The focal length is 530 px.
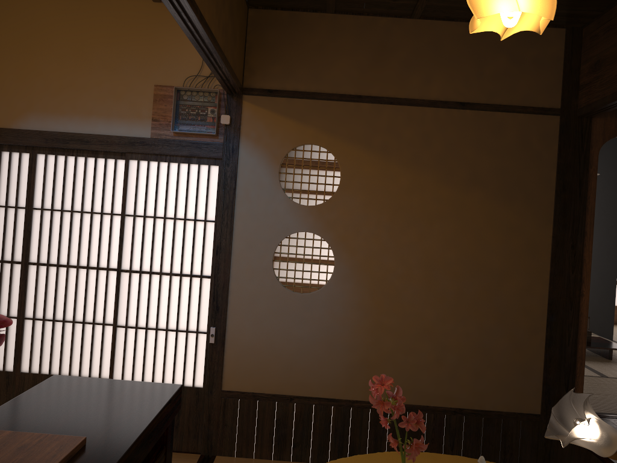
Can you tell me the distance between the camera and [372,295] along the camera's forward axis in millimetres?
3596

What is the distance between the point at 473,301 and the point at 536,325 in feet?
1.46

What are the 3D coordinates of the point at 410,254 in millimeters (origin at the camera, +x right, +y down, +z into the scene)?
(688, 260, 3596)

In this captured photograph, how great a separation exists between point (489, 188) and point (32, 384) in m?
3.40

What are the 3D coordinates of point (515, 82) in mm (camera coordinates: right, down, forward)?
(1394, -900, 3597)

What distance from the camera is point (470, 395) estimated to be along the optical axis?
3579 mm

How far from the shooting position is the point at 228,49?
3048 mm

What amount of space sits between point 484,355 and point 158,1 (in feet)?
10.7

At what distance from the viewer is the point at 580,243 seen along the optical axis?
11.7ft

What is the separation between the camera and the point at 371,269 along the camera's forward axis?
11.8 ft

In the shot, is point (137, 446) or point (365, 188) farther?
point (365, 188)

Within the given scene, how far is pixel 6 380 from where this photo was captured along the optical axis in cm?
368

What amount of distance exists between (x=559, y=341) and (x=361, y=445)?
1495mm

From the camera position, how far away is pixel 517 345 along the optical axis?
3.58 m

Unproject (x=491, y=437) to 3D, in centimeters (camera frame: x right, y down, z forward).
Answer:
(122, 148, 357)

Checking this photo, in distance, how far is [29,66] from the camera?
144 inches

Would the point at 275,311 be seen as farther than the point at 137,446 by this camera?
Yes

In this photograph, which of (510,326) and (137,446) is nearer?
(137,446)

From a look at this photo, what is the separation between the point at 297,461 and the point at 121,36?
123 inches

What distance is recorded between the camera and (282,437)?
3589mm

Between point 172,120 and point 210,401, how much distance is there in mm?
1906
